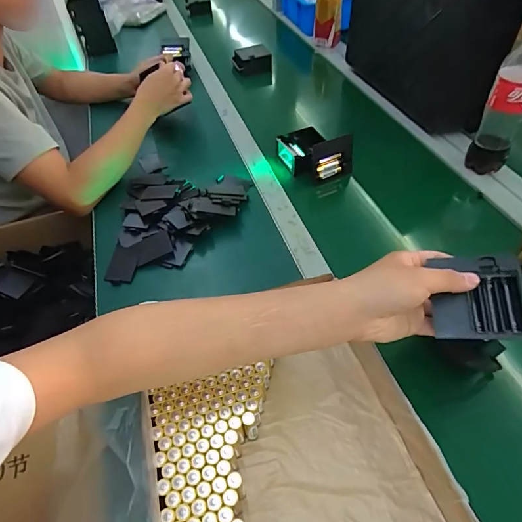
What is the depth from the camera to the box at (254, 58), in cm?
108.9
